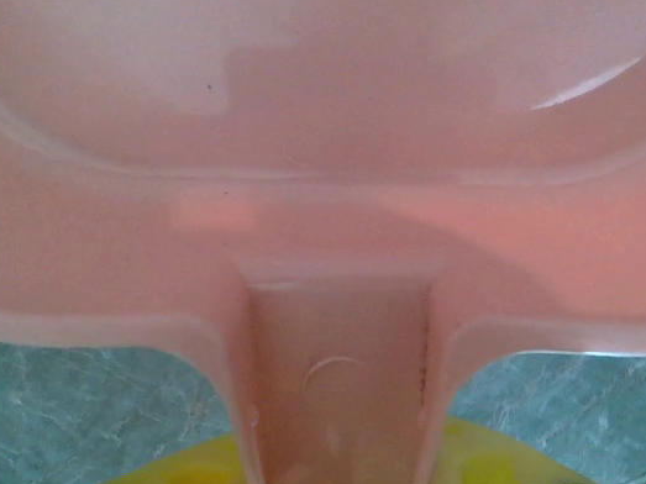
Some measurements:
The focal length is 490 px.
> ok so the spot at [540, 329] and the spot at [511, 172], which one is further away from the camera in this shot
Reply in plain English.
Out of the spot at [540, 329] and the spot at [511, 172], the one further from the camera is the spot at [511, 172].
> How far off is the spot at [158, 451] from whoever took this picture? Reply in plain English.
The spot at [158, 451] sits 28.4 cm from the camera.
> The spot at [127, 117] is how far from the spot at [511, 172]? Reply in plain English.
Straight-line distance, the spot at [511, 172] to the spot at [127, 117]: 6.1 cm.
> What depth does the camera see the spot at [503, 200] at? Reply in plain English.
As far as I can tell, the spot at [503, 200] is 7.0 cm from the camera.
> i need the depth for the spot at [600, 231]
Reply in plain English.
In this image, the depth of the spot at [600, 231] is roughly 6.2 cm.
